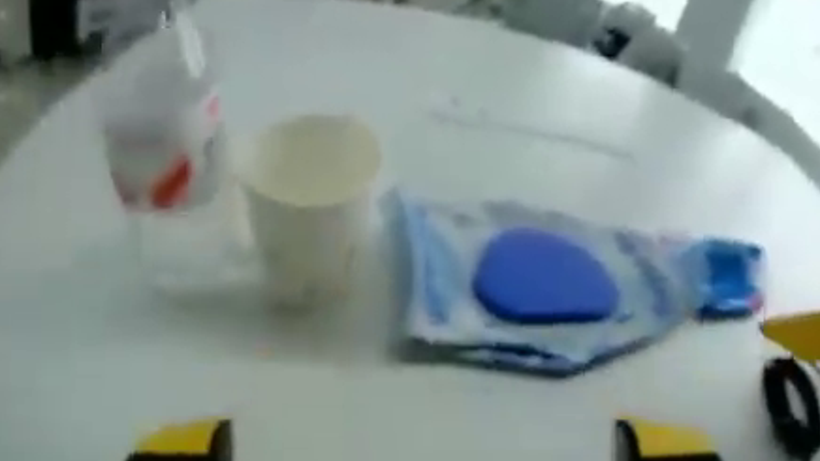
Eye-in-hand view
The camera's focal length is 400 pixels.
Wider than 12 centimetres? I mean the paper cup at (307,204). no
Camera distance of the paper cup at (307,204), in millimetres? Roughly 162 millimetres from the viewpoint.
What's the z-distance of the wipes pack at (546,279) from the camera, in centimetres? It's about 25.0 centimetres away.
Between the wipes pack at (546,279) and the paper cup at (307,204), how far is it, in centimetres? That's roughly 16.1 centimetres.
